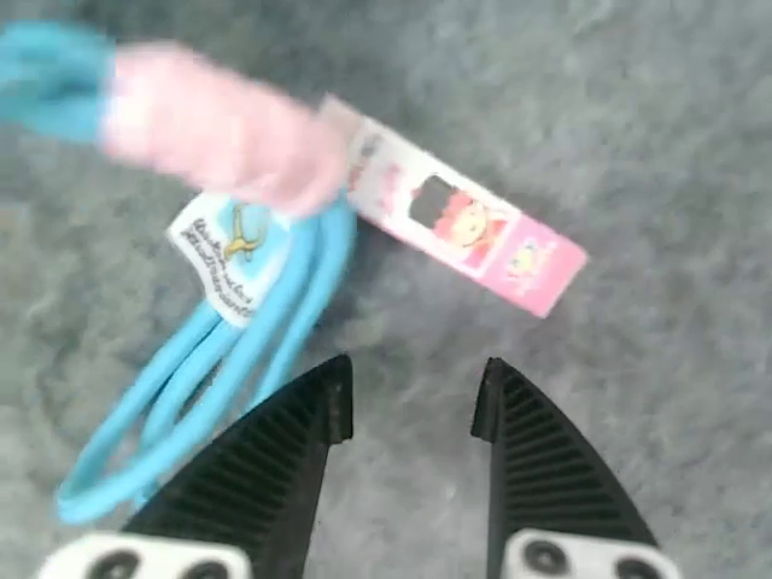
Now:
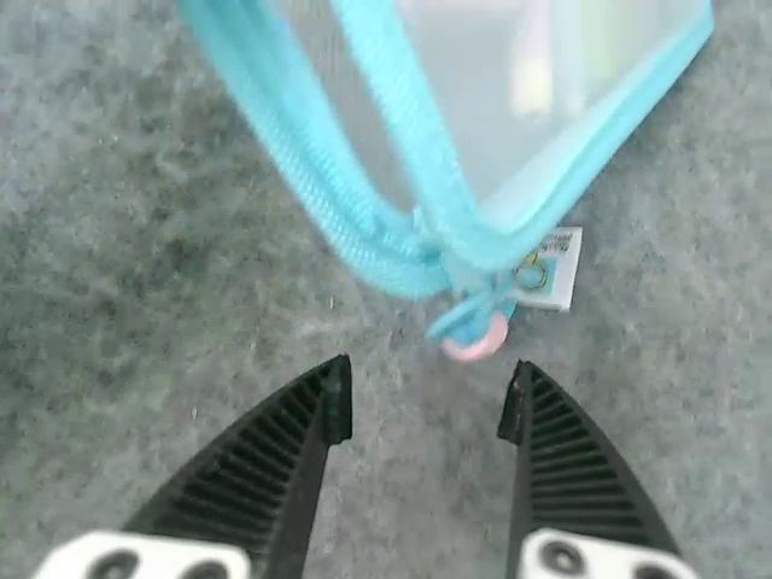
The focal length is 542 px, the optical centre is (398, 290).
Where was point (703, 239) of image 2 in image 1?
[597, 360]
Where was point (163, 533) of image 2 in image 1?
on the gripper
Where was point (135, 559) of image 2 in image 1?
on the gripper
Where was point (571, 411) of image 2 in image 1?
on the gripper
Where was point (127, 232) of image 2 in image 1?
out of view
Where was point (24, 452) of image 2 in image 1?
out of view
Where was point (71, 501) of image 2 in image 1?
out of view
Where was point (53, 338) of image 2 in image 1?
out of view
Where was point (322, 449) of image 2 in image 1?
on the gripper
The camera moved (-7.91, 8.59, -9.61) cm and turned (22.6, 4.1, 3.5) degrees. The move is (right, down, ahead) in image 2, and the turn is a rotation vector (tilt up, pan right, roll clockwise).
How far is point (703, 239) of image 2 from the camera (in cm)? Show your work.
Same point in image 1: (597, 360)
Lens distortion: small
Corrected for the turn = (597, 360) rotated by (-22.6, -4.1, -3.5) degrees = (589, 584)
Disparity in y = 584 − 239 = 345 px
Pixels from centre = 584 − 290 = 294 px
Depth = (focal length × move down − pixels from centre × move ahead) / disparity = (542 × 8.59 − 294 × (-9.61)) / 345 = (4655.78 − (-2825.34)) / 345 = 7481.12 / 345 = 21.7 cm
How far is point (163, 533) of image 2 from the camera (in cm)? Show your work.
Same point in image 1: it moves with the camera, so can't triangulate
Estimated depth ≈ 7.9 cm
